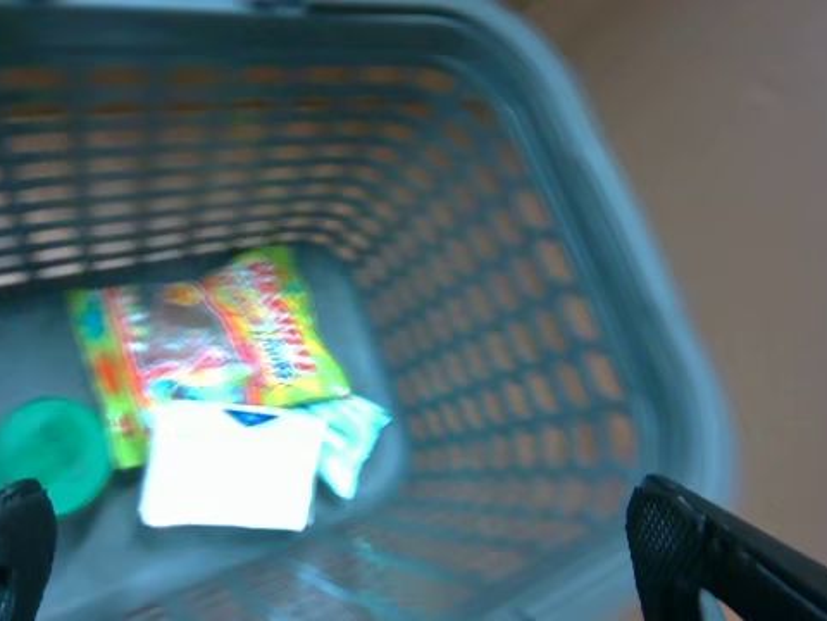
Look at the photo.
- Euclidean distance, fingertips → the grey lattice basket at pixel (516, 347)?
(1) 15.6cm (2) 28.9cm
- 2
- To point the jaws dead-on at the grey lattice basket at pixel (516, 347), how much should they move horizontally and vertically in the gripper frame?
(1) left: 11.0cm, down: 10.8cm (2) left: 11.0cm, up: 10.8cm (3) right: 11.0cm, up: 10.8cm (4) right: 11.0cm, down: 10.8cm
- 4
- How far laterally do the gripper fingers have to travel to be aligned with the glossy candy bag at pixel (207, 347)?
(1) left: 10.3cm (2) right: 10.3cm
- 1
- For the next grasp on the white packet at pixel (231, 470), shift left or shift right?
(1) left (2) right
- 1
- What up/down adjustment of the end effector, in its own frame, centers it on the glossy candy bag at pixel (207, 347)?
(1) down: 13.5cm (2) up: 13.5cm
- 1
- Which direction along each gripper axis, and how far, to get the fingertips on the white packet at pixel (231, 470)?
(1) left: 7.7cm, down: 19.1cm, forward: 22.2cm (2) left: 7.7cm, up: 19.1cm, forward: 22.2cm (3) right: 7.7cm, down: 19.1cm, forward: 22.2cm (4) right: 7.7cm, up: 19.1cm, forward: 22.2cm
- 1
